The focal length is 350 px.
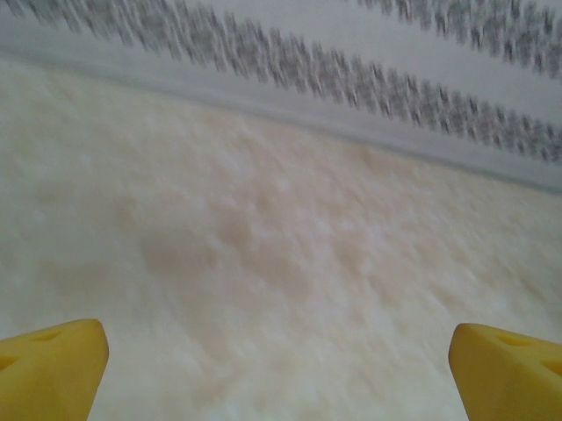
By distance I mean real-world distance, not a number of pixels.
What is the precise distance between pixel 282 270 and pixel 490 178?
0.485 m

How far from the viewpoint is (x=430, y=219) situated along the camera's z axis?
484 mm

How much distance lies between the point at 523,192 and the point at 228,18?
592 mm

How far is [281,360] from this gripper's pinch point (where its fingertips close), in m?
0.221

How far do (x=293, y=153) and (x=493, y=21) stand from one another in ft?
1.029

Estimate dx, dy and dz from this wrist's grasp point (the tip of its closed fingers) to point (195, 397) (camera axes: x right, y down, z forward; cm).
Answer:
(-6.1, 10.4, 16.3)

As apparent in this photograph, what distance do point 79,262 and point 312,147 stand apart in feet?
1.074

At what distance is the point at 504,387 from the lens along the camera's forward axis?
74 mm

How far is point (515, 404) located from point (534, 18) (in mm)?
560

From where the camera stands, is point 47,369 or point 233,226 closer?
point 47,369

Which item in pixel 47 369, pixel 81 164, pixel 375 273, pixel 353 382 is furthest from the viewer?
pixel 375 273

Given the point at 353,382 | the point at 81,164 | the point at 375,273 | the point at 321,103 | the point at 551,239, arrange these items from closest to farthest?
the point at 353,382 < the point at 81,164 < the point at 375,273 < the point at 321,103 < the point at 551,239

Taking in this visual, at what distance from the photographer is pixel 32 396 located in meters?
0.068

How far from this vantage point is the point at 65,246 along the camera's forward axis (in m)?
0.292

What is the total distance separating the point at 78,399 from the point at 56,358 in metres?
0.016

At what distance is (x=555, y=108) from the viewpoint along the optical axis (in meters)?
0.566

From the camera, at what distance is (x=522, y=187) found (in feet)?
2.110

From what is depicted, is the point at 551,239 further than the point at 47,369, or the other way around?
the point at 551,239

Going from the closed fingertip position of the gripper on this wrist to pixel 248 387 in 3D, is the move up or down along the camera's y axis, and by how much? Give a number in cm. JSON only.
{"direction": "down", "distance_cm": 10.4}

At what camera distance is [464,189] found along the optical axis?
56.6 centimetres

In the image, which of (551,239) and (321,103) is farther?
(551,239)

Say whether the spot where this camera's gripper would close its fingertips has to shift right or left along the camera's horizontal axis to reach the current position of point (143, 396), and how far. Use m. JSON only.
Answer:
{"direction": "left", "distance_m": 0.095}

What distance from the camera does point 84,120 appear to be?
38.4 centimetres

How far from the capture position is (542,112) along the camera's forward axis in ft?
1.873

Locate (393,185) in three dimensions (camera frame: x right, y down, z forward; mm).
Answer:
(173, -41, 505)

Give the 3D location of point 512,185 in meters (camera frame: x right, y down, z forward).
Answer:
(0.438, -0.052, 0.632)

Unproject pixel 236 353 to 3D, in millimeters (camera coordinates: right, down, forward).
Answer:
(-32, 117, 286)
